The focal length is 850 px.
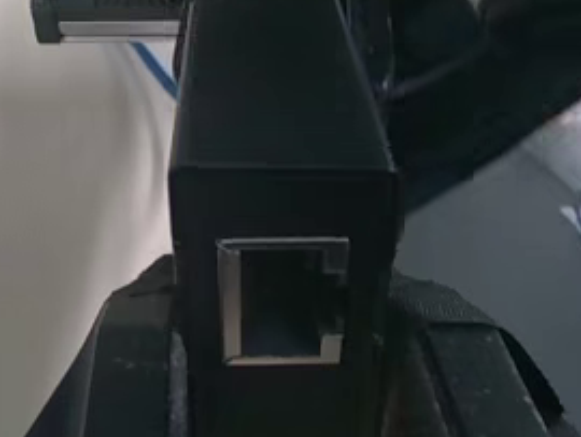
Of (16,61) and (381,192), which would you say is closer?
(381,192)

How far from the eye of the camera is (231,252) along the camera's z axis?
0.075m

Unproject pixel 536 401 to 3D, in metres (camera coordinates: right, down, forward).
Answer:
(0.020, 0.015, 0.072)

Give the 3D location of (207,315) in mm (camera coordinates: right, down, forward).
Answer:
(-8, 9, 78)

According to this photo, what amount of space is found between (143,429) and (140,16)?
175 mm

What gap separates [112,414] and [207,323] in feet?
0.046

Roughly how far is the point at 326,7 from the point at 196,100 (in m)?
0.030

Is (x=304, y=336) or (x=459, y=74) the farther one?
(x=459, y=74)

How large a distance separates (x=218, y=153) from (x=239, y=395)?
0.024m

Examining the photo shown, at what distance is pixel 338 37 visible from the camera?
0.316ft

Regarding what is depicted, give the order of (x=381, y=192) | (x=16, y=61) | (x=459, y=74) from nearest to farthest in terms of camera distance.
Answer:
(x=381, y=192)
(x=459, y=74)
(x=16, y=61)

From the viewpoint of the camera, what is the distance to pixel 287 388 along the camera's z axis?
0.081m

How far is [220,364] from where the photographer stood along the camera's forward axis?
3.15 inches

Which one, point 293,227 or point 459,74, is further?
point 459,74

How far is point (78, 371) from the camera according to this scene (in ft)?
0.244

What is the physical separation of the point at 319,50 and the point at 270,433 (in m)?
0.041

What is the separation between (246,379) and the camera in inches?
3.18

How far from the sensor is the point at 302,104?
8.2 cm

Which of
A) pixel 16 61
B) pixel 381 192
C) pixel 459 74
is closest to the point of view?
pixel 381 192

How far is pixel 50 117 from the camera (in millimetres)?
303

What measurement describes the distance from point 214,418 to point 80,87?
0.264 metres

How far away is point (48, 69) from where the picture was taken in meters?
0.324

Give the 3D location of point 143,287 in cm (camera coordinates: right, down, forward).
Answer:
(-1.5, 0.7, 8.7)
